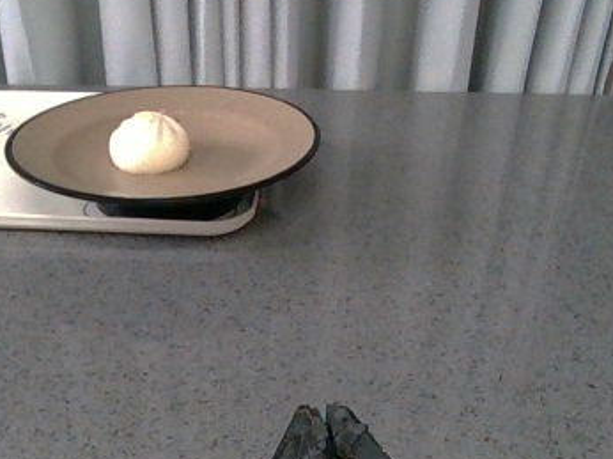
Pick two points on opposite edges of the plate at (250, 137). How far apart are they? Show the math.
Real span ≈ 21.9 cm
Opposite edges: (8, 160), (318, 132)
Span in the image = √((318 - 8)² + (160 - 132)²) = 311 px
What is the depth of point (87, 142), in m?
0.542
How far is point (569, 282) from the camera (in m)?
0.434
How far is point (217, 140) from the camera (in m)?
0.564
